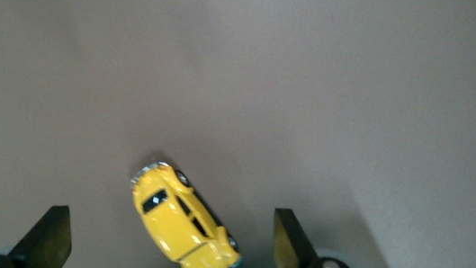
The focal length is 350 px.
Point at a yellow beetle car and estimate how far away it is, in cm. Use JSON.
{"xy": [182, 222], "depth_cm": 27.2}
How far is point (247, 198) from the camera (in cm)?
29.4
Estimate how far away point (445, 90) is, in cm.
26.3
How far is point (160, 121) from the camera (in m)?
0.298
